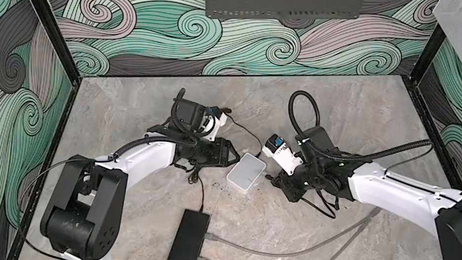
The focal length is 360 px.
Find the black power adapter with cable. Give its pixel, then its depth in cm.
(193, 178), 98.4 cm
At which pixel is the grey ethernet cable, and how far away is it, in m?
(212, 237), 0.871 m
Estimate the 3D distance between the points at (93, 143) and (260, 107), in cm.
52.7
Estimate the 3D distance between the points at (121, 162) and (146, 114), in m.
0.601
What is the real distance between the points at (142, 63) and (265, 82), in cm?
43.2
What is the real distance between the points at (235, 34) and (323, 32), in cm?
28.4
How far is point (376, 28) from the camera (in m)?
1.149
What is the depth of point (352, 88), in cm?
122.5
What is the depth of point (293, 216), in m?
0.924
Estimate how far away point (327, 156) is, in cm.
69.4
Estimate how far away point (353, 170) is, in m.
0.643
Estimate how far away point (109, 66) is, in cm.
126.0
